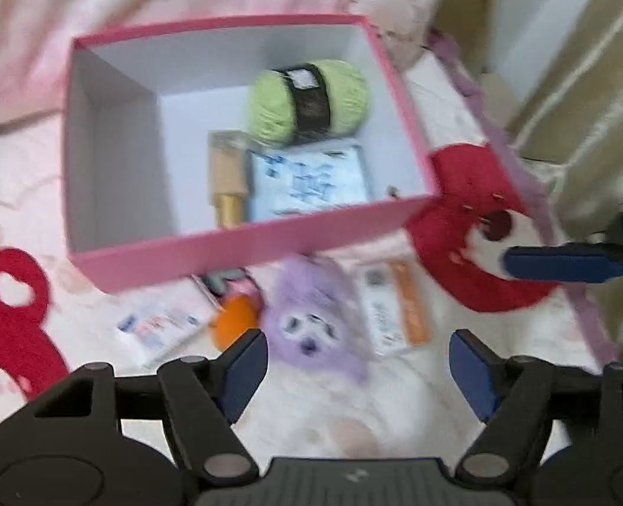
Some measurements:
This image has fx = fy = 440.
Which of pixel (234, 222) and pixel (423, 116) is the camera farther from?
pixel (423, 116)

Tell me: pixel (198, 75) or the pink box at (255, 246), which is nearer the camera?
the pink box at (255, 246)

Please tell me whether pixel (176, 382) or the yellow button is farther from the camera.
no yellow button in this image

